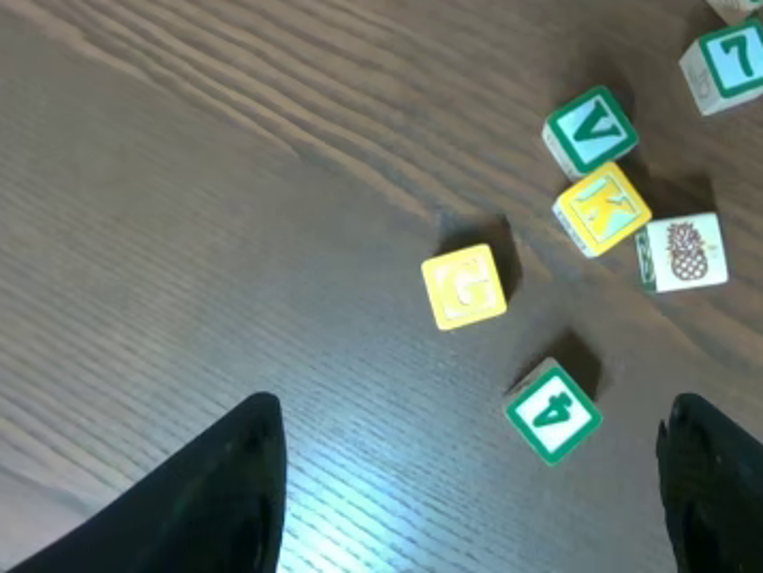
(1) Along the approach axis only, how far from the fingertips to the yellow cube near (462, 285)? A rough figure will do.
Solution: About 17 cm.
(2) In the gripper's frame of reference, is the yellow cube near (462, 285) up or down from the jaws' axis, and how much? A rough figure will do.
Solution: 9 cm down.
